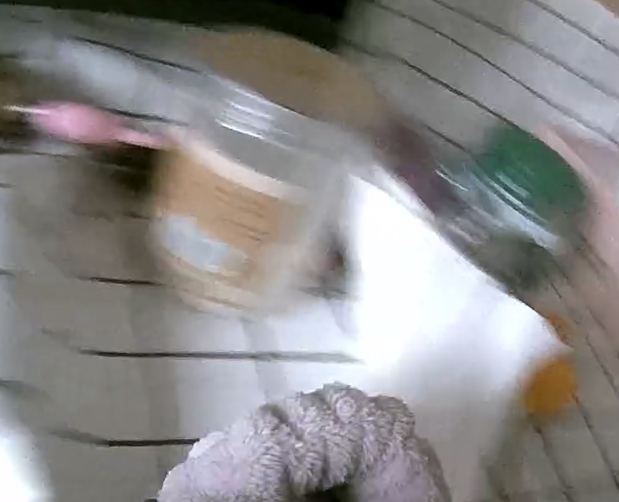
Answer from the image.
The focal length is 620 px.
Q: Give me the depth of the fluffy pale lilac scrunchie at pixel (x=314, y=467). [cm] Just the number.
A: 10.1
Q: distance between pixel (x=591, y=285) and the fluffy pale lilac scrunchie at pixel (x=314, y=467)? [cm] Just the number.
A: 37.5
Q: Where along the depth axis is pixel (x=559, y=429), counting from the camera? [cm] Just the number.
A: 31.3
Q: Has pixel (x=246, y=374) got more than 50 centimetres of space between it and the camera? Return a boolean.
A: False
